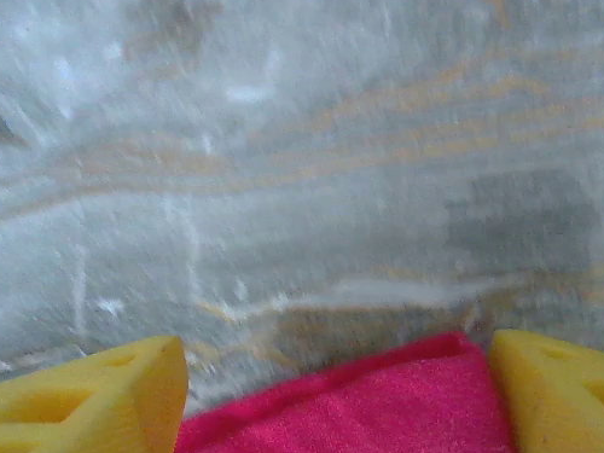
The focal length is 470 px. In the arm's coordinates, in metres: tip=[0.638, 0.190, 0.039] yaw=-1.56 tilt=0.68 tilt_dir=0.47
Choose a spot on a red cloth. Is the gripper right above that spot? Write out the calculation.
Red cloth: pixel (418, 405)
Spot straight below the gripper: (357, 342)
Gap right in the picture ≈ 0.015 m
Gap up in the picture ≈ -0.009 m
Picture right, in the arm's axes = (cos(yaw), sin(yaw)) = (cos(-1.56), sin(-1.56)) = (0.011, -1.000)
Picture up, in the arm's axes = (-sin(yaw), cos(yaw)) = (1.000, 0.011)
Move = gap right · picture right + gap up · picture up = 0.015 · (0.011, -1.000) + (-0.009) · (1.000, 0.011) = (-0.009, -0.015) m
Goal = tip + move = (0.638, 0.190) + (-0.009, -0.015) = (0.629, 0.175) m
Distance to move = √((-0.009)² + (-0.015)²) = 0.017 m
Lined up (within 0.02 m)? 0.017 < 0.02, so yes
